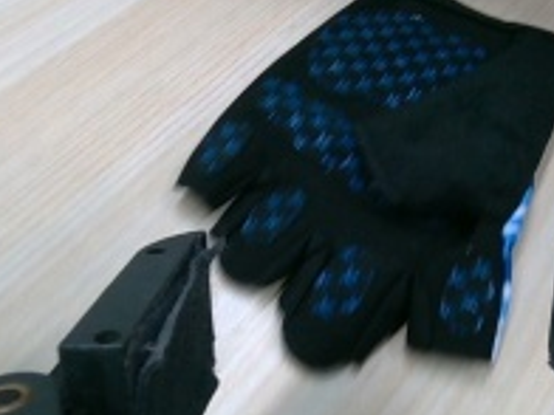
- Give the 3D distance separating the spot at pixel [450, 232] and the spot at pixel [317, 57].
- They're about 6.8cm apart.
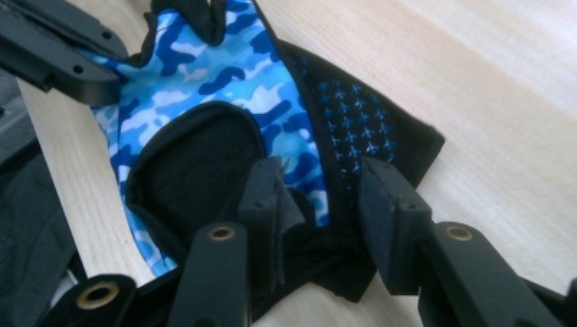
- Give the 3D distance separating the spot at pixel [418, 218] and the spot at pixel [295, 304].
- They're about 6.3cm apart.
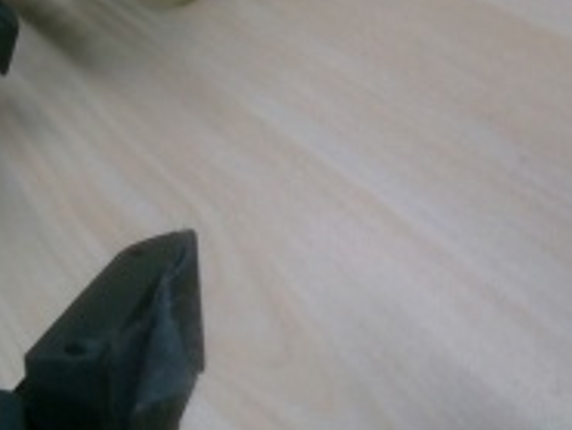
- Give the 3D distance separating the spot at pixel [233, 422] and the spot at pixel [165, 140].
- They're about 10.0cm apart.
